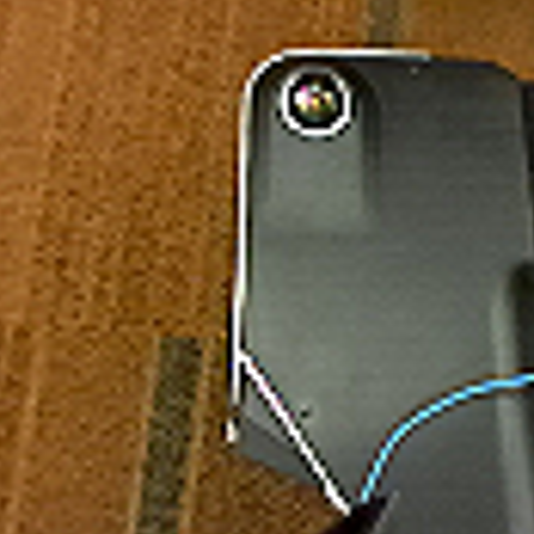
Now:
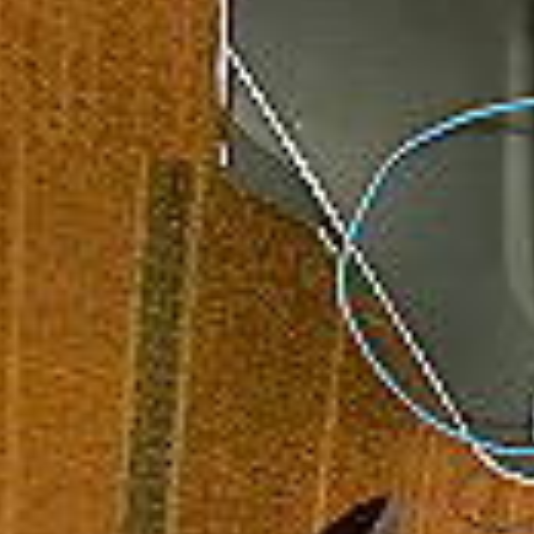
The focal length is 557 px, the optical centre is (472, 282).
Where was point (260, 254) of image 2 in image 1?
hidden
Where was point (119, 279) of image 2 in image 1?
[122, 459]
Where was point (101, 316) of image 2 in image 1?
[100, 500]
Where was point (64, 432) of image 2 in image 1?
out of view
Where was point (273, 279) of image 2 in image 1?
hidden
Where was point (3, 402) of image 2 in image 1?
out of view
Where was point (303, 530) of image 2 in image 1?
out of view
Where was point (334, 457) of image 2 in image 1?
out of view
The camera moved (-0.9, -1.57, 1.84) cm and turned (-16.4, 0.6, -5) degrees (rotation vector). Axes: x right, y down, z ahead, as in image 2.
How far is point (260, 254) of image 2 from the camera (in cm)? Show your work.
In image 1: hidden, so can't triangulate
Depth: about 66.1 cm
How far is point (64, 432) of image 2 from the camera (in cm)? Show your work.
In image 1: out of view, so can't triangulate
Depth: about 65.0 cm
